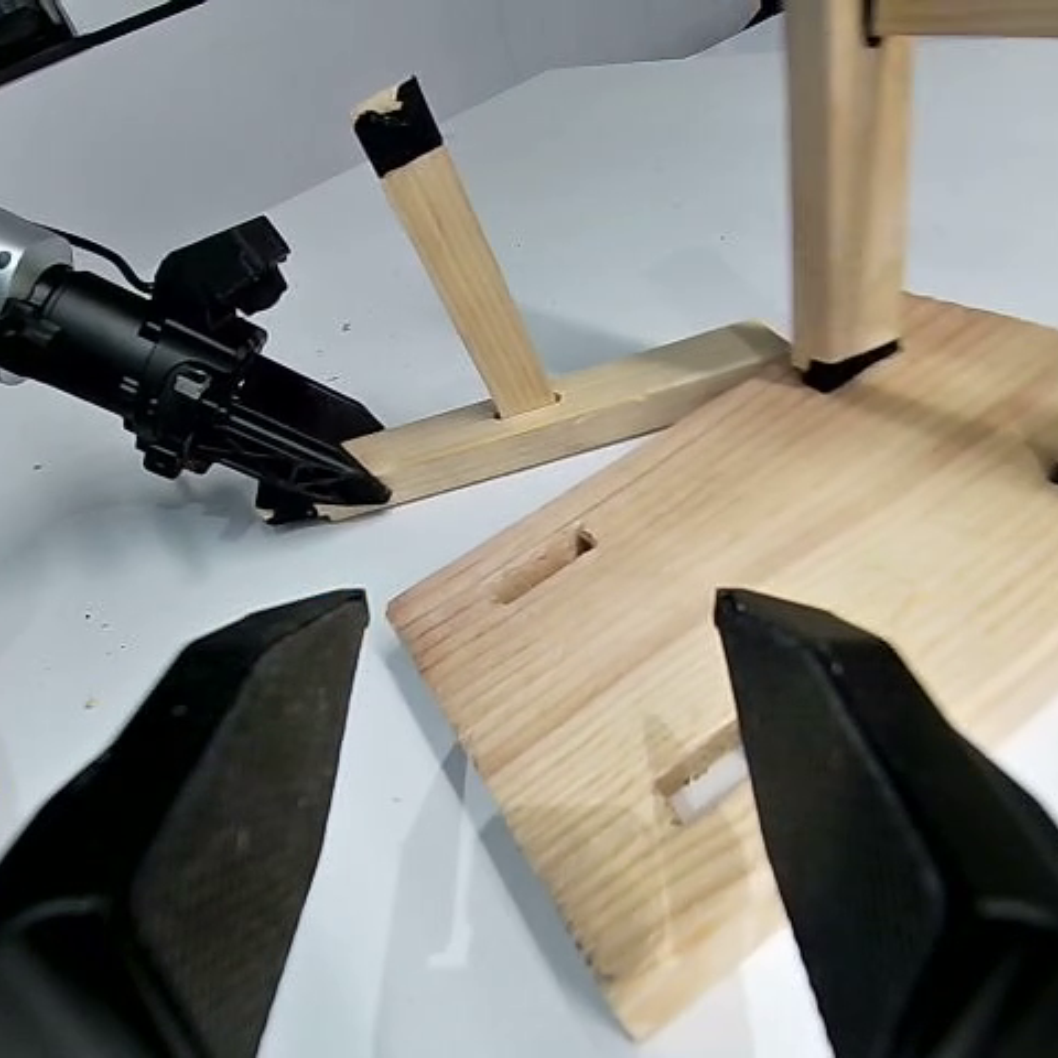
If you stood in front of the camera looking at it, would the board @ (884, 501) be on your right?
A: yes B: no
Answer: B
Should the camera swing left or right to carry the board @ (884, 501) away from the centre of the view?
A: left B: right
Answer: A
